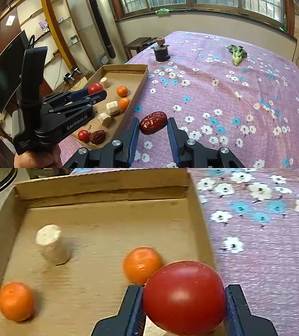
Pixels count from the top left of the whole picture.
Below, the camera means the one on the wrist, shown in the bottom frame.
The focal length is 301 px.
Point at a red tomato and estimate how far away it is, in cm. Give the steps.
Location: (184, 305)
Edge pixels: (142, 301), (225, 296)
Size in pixels = √((225 − 142)² + (301 − 296)²) = 83 px
Real size ≈ 3.1 cm
Distance = focal length × real size ÷ size in pixels = 301 × 3.1 ÷ 83 = 11.2 cm
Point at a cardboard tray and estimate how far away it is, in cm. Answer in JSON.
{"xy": [105, 189], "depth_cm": 32.3}
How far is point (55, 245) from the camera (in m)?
0.252
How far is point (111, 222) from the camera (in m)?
0.311
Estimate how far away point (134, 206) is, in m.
0.330
